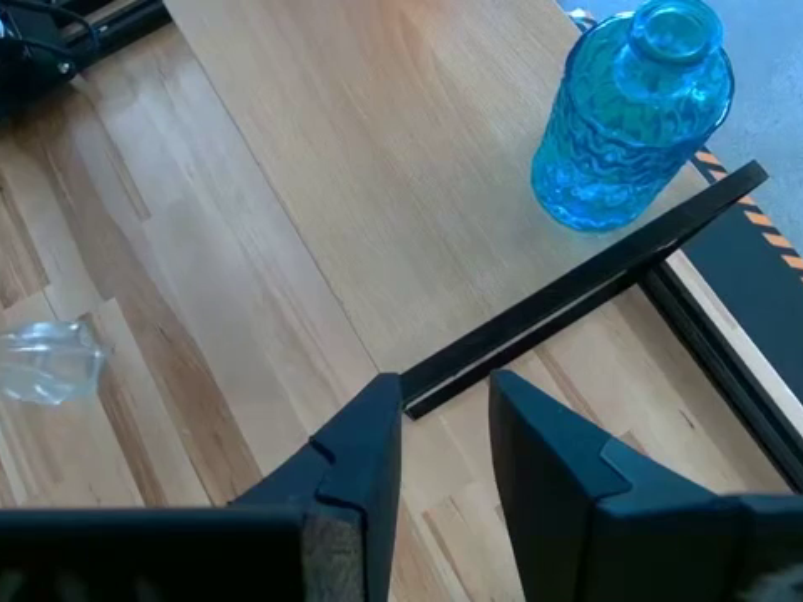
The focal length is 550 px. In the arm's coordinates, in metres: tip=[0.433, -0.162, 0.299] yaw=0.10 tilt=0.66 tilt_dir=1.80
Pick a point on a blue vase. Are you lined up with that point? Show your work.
Blue vase: pixel (644, 91)
Going straight down, the gripper lands at: (449, 447)
Gap right in the image ≈ 0.072 m
Gap up in the image ≈ 0.113 m
Image right, in the arm's axes = (cos(yaw), sin(yaw)) = (cos(0.10), sin(0.10)) = (0.995, 0.100)
Image up, in the arm's axes = (-sin(yaw), cos(yaw)) = (-0.100, 0.995)
Move = gap right · image right + gap up · image up = 0.072 · (0.995, 0.100) + 0.113 · (-0.100, 0.995) = (0.060, 0.120) m
Target = tip + move = (0.433, -0.162) + (0.060, 0.120) = (0.493, -0.042) m
Distance to move = √(0.060² + 0.120²) = 0.134 m
Lined up (within 0.02 m)? 0.134 ≥ 0.02, so no
